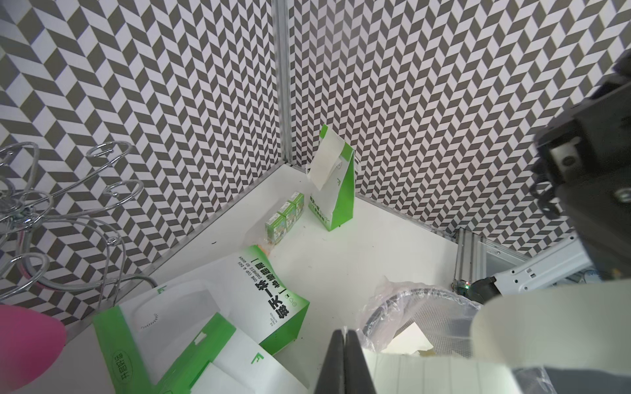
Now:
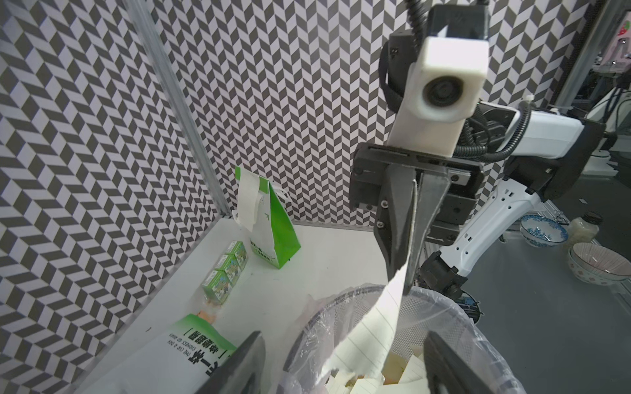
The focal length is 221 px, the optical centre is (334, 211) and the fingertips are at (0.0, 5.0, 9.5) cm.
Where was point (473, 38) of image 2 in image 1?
out of view
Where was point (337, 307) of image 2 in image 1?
[411, 297]
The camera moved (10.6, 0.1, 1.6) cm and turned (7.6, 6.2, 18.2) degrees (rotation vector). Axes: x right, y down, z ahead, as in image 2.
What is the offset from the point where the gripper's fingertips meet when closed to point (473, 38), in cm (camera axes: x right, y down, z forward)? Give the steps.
In image 1: out of view, so can't triangulate
Estimated depth ~ 10.8 cm
Right of the camera ~ 6.7 cm
Down from the camera ~ -8.0 cm
From the fingertips = (right, down, depth) - fingertips = (6.7, -8.0, 10.8) - (0.0, 5.0, 9.5) = (6.7, -13.0, 1.3) cm
Would the fingertips close on that exact spot? no
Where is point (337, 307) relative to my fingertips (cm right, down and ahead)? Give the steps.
In image 1: (411, 297)
Lens distortion: small
Corrected for the turn = (411, 297) rotated by (-7.6, -6.2, -18.2) degrees = (416, 302)
Shift in x = 416 - 337 = 79 px
Pixels from centre = 416 - 334 = 82 px
Depth = (focal length * move right - pixels from centre * move ahead) / shift = (221 * 10.6 - 82 * 1.6) / 79 = (2342.6 - 131.2) / 79 = 2211.4 / 79 = 28.0 cm
Right of the camera ~ 0.3 cm
Down from the camera ~ 11.3 cm
From the fingertips = (right, down, depth) - fingertips = (0.3, 11.3, 28.0) - (0.0, 5.0, 9.5) = (0.3, 6.3, 18.5) cm
Would the fingertips close on that exact spot? no
